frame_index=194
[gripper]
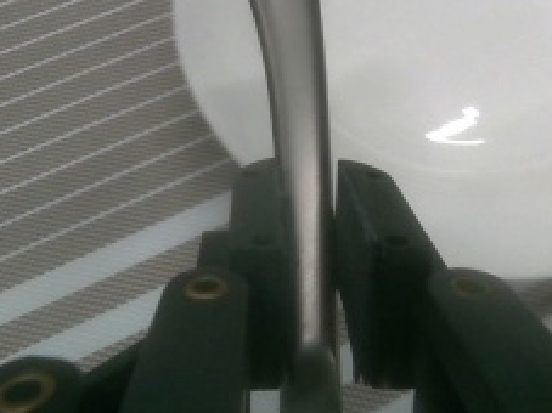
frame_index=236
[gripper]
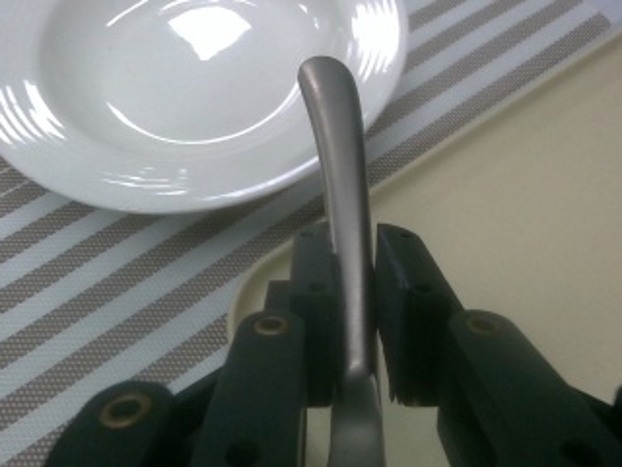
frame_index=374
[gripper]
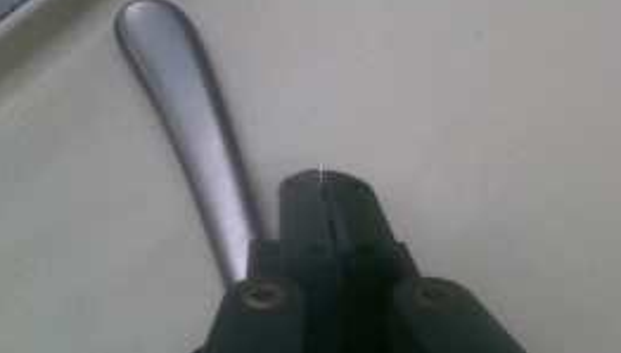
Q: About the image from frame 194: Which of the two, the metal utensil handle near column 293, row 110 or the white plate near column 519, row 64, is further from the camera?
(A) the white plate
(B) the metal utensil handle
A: A
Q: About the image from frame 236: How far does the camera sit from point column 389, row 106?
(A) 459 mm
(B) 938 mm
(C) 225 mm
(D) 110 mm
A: C
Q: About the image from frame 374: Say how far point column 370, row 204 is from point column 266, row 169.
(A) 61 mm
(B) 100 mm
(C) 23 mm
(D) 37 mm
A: D
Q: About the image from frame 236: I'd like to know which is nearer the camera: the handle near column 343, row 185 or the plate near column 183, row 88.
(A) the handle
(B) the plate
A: A
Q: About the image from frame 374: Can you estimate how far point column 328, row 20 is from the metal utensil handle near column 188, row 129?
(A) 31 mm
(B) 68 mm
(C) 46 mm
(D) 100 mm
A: C
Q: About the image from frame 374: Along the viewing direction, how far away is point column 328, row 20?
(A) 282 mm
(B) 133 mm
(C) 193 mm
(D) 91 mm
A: B
